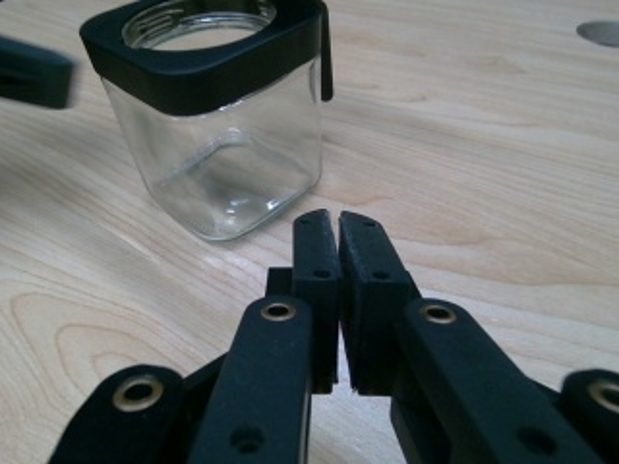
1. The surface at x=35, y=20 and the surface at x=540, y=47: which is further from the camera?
the surface at x=35, y=20
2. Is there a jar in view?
yep
